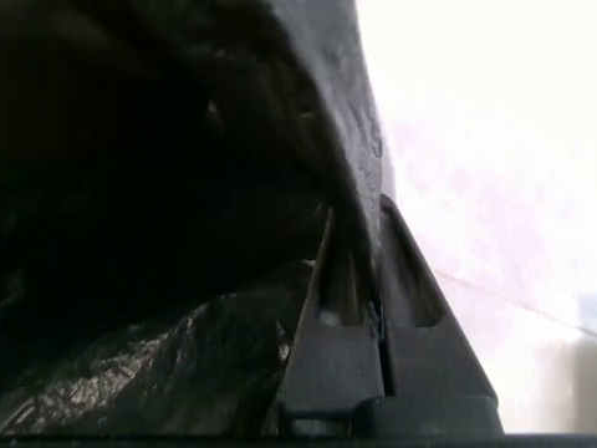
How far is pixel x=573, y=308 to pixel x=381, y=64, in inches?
12.0 inches

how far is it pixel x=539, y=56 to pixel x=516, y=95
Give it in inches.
The distance is about 2.0 inches.

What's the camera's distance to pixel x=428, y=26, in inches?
It's about 15.9 inches away.

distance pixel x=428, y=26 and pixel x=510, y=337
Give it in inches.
They're about 12.6 inches apart.

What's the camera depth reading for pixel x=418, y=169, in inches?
Maybe 15.5 inches.

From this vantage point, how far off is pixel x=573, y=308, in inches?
Close to 14.1 inches.

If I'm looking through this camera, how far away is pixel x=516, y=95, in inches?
It's 15.4 inches away.

